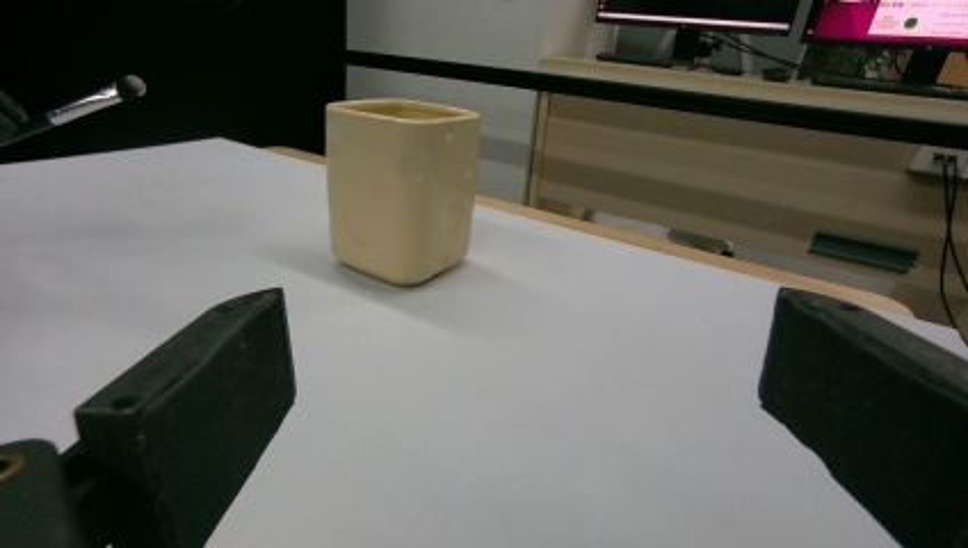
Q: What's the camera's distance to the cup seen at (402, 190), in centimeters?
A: approximately 29.7 centimeters
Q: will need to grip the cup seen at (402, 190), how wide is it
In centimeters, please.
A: approximately 9.9 centimeters
